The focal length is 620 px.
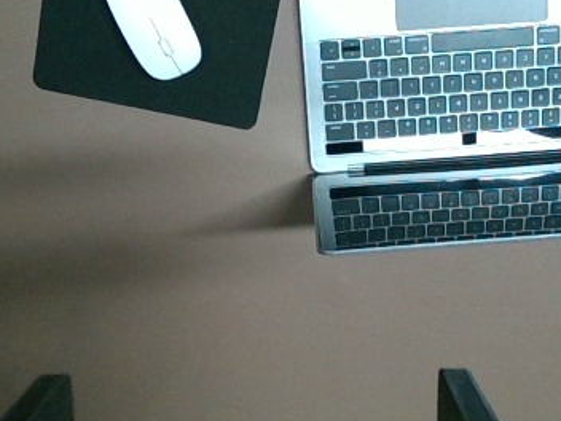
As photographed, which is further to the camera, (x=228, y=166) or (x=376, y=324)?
(x=376, y=324)

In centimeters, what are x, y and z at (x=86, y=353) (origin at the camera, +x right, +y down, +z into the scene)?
(-19.1, 14.0, 63.1)

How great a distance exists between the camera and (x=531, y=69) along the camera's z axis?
537 millimetres

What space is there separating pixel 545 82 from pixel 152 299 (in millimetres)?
421

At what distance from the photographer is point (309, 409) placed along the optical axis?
2.111ft

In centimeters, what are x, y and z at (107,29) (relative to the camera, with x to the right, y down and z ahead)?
(-15.3, -16.1, 53.9)

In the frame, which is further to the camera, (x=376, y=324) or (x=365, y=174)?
(x=376, y=324)

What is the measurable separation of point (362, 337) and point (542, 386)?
19.2cm

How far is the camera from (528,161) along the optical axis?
1.810 ft

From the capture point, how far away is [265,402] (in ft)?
2.107

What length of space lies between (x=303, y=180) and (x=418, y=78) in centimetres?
14.0

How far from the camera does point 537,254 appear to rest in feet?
1.945

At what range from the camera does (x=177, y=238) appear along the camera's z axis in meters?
0.595

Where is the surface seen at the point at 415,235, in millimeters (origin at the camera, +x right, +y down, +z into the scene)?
(88, 16, 406)

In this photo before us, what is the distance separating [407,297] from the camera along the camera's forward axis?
607 millimetres

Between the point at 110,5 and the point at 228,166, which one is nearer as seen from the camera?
the point at 110,5

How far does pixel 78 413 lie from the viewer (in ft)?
2.132

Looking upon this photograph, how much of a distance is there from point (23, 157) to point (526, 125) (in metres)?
0.465

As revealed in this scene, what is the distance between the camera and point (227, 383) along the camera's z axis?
637mm

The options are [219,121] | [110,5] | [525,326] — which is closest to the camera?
[110,5]

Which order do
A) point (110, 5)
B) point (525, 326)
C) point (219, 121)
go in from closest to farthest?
point (110, 5), point (219, 121), point (525, 326)

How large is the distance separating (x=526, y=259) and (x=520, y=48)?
201 millimetres

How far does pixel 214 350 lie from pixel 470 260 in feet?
0.871
